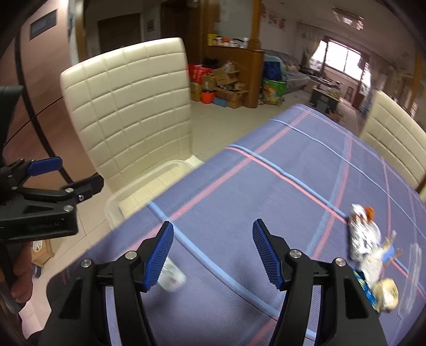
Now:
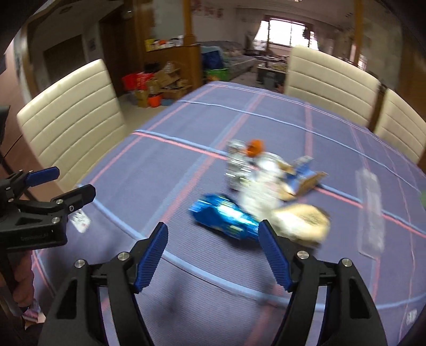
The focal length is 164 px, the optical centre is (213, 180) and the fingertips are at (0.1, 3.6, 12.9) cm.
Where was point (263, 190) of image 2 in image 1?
[375, 266]
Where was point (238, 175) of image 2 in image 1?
[364, 251]
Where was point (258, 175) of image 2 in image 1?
[374, 252]
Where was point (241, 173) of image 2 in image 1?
[367, 250]
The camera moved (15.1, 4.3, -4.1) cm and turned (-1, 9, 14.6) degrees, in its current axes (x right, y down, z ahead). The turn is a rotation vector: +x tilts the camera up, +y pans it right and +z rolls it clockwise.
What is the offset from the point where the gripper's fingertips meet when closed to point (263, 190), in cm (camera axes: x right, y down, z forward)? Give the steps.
Match in image 1: (375, 266)
Lens distortion: too large to triangulate
Depth ~ 17.8 cm
Right of the camera ~ 5.7 cm
Down from the camera ~ 1.1 cm
Offset = (right, down, depth) - fingertips = (5.7, 1.1, 17.8) - (0.1, 3.6, 12.9) = (5.6, -2.5, 4.9) cm
Between the fingers? no
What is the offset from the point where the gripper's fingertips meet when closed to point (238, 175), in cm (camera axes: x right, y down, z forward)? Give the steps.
Match in image 1: (364, 251)
Lens distortion: too large to triangulate
Depth ~ 19.5 cm
Right of the camera = (x - centre x) * depth / focal length = (238 - 213) * 19.5 / 164 = 3.0 cm
Down from the camera = (y - centre y) * depth / focal length = (175 - 180) * 19.5 / 164 = -0.6 cm
Offset = (right, down, depth) - fingertips = (3.0, -0.6, 19.5) - (0.1, 3.6, 12.9) = (2.9, -4.2, 6.6) cm
Between the fingers? no
